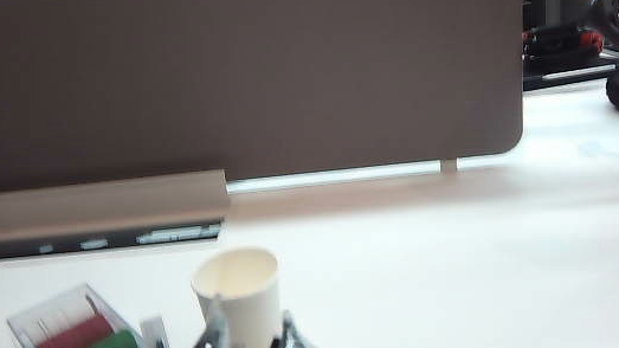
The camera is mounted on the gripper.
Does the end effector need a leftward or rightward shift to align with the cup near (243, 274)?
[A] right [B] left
B
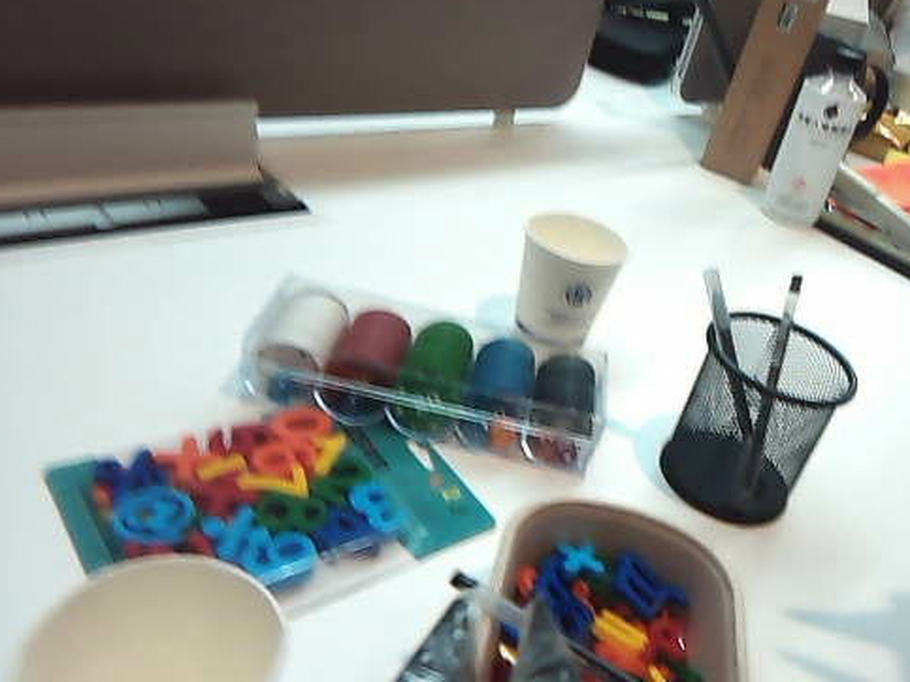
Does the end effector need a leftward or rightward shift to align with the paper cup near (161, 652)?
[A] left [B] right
A
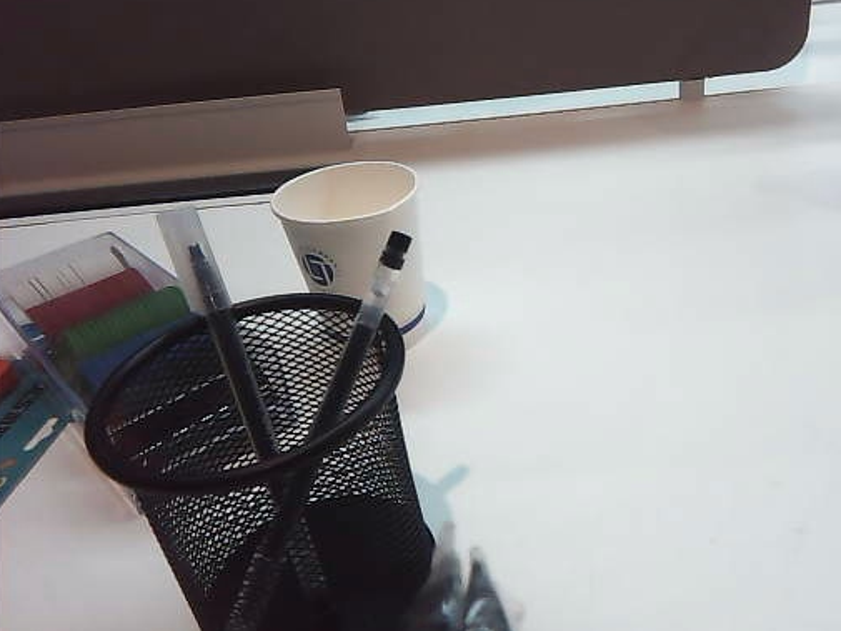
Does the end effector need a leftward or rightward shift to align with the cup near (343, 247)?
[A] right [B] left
B
